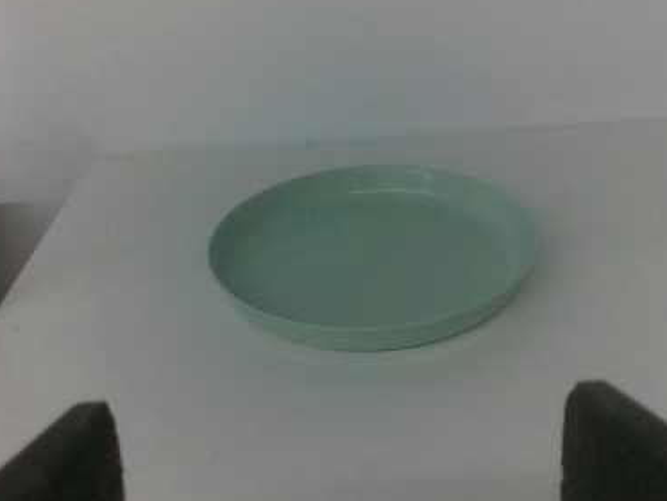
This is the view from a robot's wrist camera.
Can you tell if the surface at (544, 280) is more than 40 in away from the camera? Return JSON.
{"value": false}
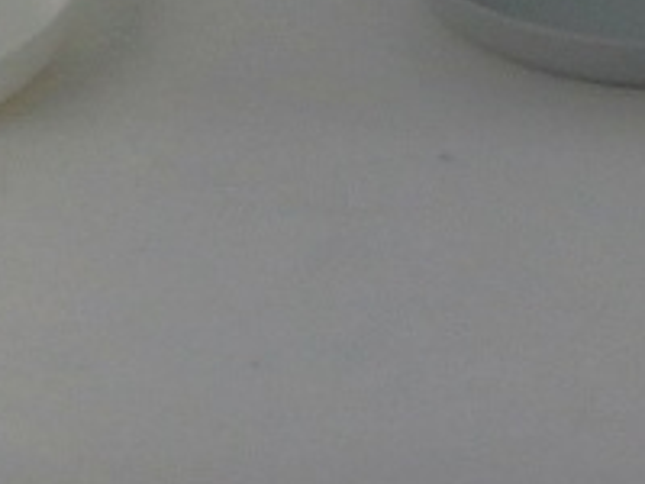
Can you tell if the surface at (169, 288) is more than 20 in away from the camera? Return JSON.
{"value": false}
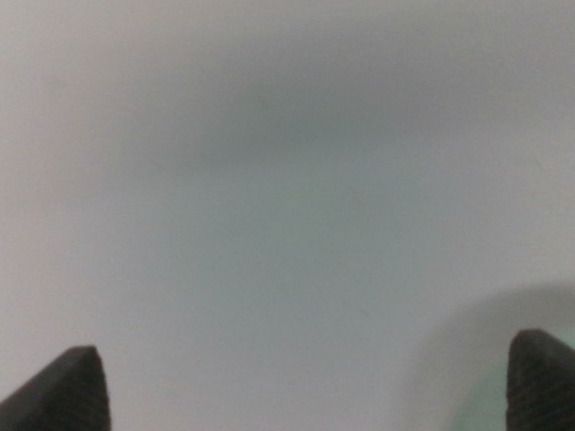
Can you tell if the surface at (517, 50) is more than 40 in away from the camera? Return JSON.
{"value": false}
